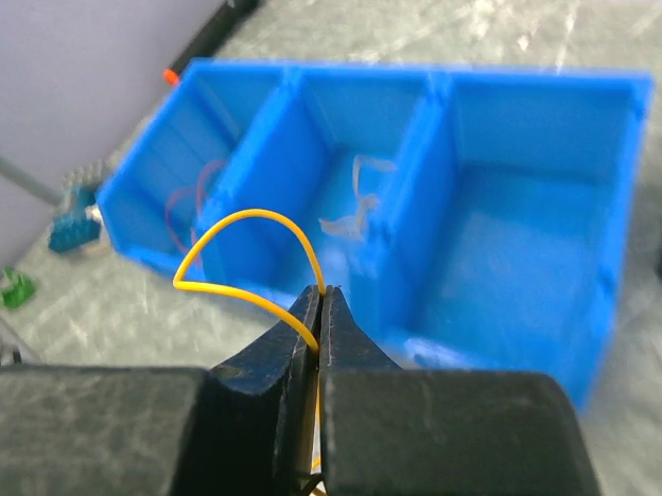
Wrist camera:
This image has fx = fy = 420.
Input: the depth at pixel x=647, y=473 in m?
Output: 0.28 m
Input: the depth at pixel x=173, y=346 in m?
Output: 0.45 m
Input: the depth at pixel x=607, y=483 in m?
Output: 0.28 m
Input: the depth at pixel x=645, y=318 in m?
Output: 0.32 m
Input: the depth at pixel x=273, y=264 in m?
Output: 0.44 m
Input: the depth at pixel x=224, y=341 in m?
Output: 0.43 m
